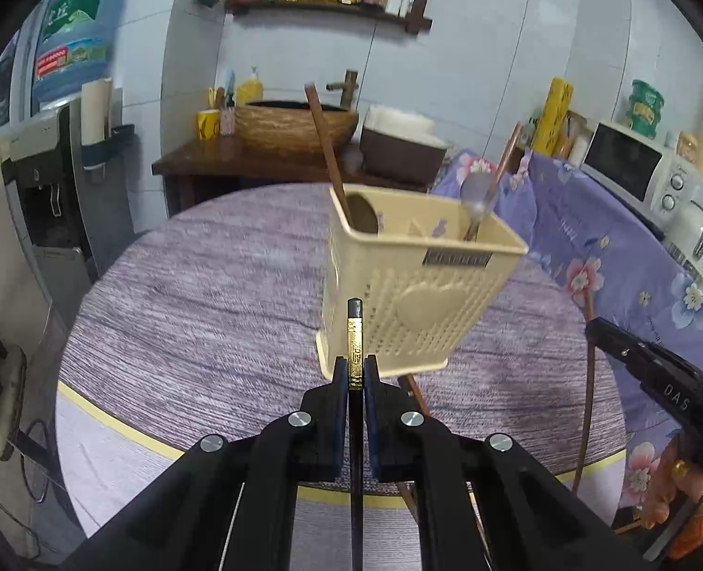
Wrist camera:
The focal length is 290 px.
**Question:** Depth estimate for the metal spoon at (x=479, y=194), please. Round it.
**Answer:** About 21cm.

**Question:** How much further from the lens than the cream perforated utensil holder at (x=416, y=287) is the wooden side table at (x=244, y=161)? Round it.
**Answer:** About 48cm.

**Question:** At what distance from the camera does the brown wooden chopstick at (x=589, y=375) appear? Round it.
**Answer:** About 14cm.

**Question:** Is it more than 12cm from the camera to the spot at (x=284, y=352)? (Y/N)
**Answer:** Y.

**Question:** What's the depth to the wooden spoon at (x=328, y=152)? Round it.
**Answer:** About 17cm.

